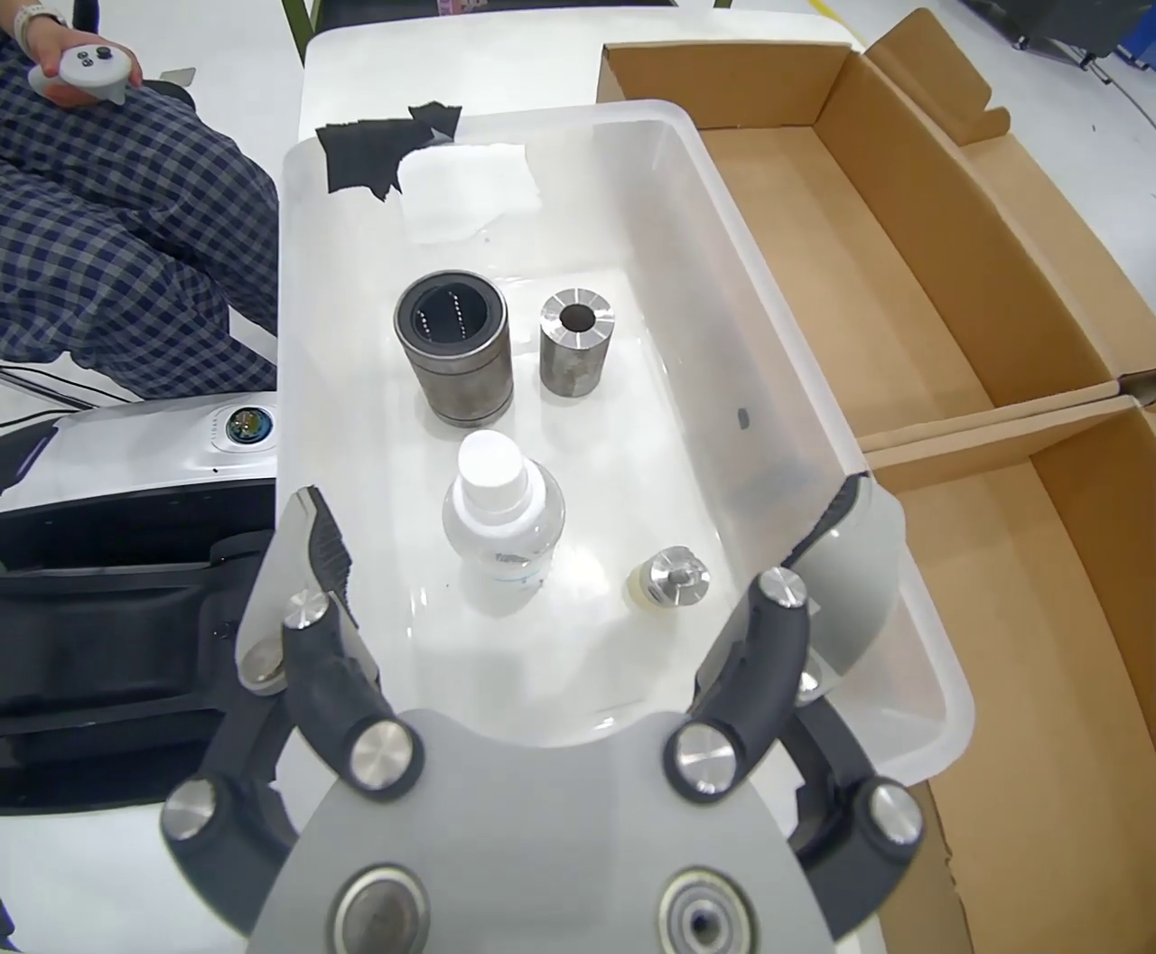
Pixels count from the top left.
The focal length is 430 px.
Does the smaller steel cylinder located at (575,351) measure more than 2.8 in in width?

no

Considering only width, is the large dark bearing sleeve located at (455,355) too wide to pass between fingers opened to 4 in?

no

